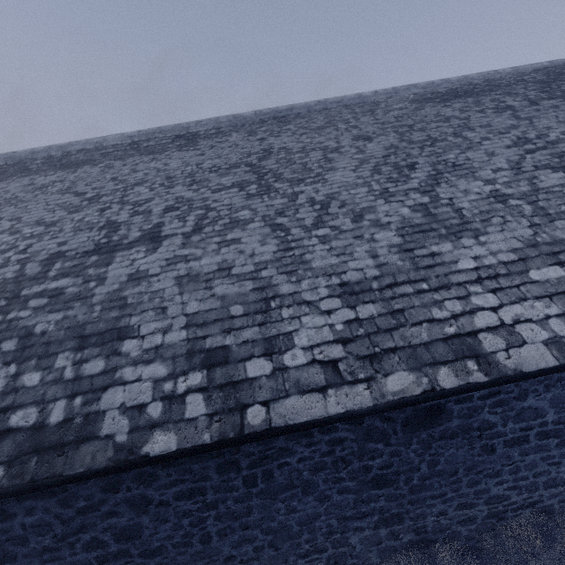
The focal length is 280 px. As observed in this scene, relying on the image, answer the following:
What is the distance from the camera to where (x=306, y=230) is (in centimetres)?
544

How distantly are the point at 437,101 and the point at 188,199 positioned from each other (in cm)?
800

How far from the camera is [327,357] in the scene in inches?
154

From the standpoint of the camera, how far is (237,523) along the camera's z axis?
12.4ft

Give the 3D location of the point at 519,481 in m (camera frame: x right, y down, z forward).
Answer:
(3.42, 2.87, 4.07)

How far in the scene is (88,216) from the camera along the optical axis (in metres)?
6.50

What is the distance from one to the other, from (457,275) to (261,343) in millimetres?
3316

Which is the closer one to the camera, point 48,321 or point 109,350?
point 109,350

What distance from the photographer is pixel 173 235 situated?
5742 mm

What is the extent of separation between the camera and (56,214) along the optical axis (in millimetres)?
6691

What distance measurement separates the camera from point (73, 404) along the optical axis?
149 inches

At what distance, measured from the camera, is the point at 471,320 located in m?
4.07

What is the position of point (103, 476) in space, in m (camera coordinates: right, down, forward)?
(-2.12, 2.30, 3.35)

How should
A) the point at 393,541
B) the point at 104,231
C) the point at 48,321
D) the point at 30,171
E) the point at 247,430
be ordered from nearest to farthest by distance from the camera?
the point at 247,430, the point at 393,541, the point at 48,321, the point at 104,231, the point at 30,171

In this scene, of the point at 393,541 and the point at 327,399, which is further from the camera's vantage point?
the point at 393,541

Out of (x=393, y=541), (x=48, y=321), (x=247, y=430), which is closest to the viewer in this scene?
(x=247, y=430)

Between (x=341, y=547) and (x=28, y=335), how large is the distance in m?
5.68

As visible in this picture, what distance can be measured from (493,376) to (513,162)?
5.27m

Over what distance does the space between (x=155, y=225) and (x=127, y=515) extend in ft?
16.0

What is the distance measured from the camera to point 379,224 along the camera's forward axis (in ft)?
17.7

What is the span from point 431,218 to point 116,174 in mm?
7877

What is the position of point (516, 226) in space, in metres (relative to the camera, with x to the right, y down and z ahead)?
(4.22, -1.01, 5.11)
